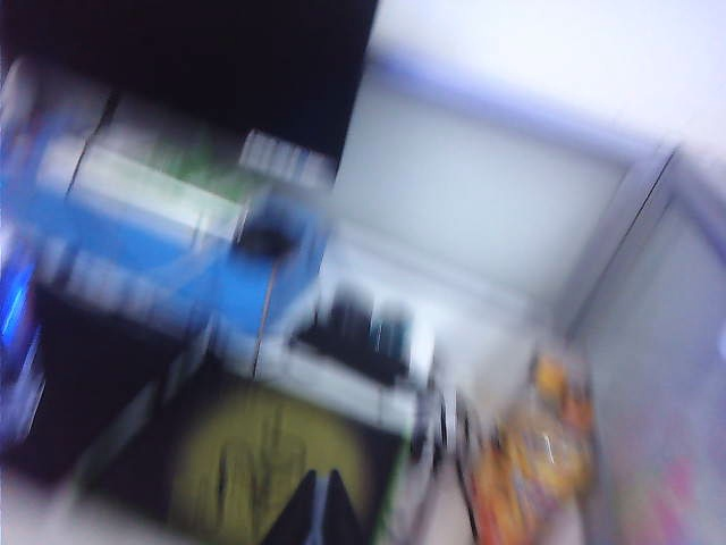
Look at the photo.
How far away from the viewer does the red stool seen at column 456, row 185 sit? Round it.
not in the image
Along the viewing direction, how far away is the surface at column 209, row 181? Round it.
0.76 meters
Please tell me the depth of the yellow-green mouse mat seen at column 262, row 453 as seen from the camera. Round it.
0.56 meters
